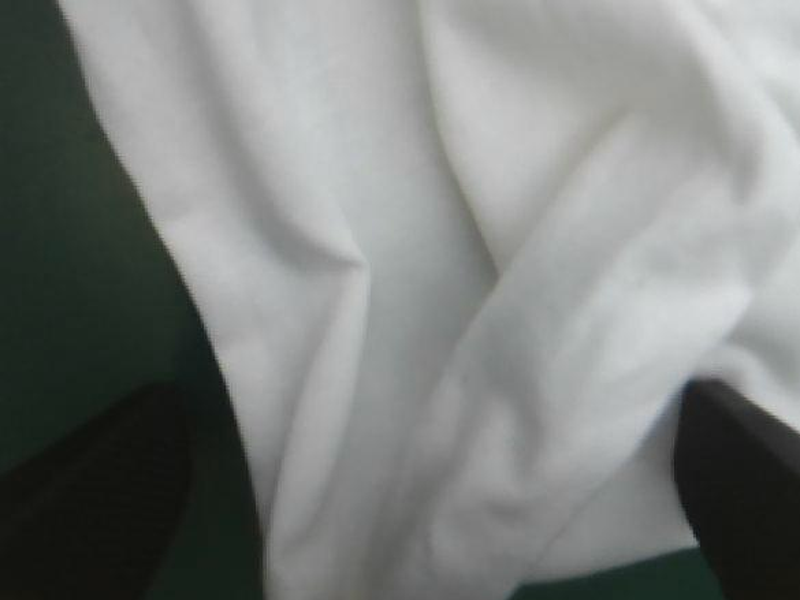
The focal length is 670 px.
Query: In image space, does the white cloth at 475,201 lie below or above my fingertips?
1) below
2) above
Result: 2)
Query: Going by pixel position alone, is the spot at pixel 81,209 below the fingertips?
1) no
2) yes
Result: 1)
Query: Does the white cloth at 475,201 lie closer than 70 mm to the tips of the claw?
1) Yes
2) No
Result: 1)
